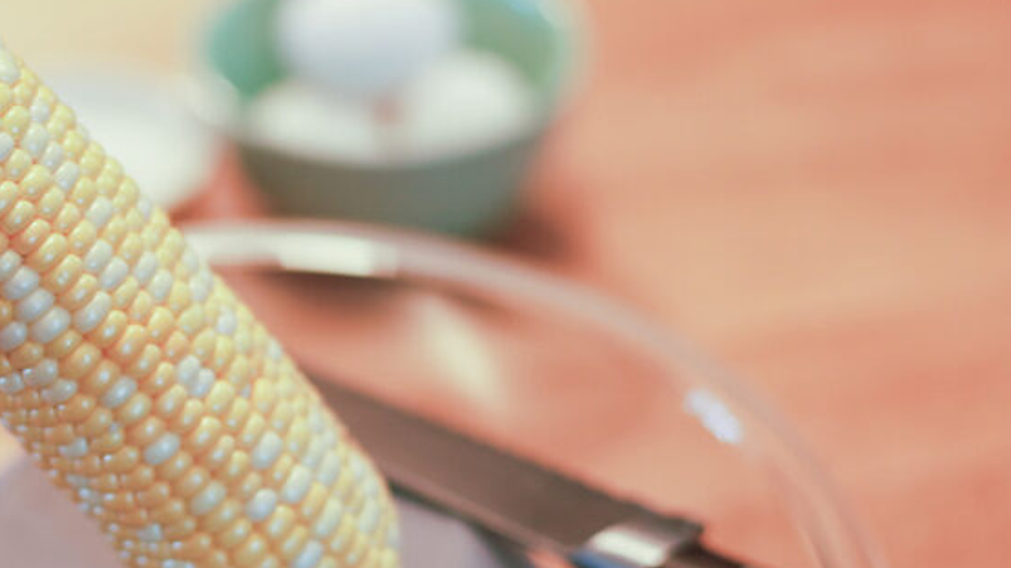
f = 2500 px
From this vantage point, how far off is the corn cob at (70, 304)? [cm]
46.2 cm.
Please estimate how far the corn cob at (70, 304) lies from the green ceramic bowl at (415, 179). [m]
0.250 m.
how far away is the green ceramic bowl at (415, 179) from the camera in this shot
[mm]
694 mm.
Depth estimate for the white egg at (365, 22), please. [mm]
723 mm.
